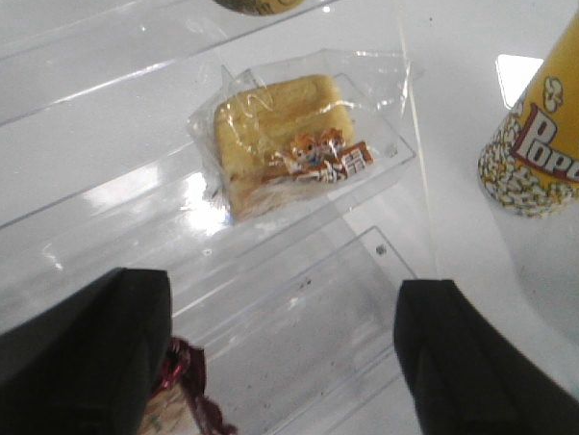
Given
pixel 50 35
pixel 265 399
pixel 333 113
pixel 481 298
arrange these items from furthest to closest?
pixel 50 35 → pixel 481 298 → pixel 265 399 → pixel 333 113

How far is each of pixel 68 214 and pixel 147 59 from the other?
185 mm

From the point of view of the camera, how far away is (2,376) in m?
0.071

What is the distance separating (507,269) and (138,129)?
0.352 meters

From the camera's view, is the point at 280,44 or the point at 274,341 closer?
the point at 274,341

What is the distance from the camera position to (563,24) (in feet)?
1.906

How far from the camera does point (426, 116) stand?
485 mm

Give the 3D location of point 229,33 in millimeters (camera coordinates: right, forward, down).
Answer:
(-65, 508, -201)

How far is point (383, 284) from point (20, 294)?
0.912 feet

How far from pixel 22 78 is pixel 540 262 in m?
0.505

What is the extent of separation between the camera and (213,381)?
0.341 metres

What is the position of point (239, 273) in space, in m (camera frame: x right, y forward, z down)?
(-0.040, 0.380, 0.045)

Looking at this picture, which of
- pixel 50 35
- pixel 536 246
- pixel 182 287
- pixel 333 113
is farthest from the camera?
pixel 50 35

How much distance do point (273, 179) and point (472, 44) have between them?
42.0cm

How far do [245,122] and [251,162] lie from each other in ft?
0.065

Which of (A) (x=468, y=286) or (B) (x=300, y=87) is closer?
(B) (x=300, y=87)

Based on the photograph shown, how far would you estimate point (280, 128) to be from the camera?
0.232m

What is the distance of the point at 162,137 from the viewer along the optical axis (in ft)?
1.419

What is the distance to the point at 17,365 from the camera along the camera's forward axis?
74 mm

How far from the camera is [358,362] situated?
0.362 metres

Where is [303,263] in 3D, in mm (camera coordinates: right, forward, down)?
(12, 393, 38)

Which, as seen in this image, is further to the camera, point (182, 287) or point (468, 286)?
point (468, 286)

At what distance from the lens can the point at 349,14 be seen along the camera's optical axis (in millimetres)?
545
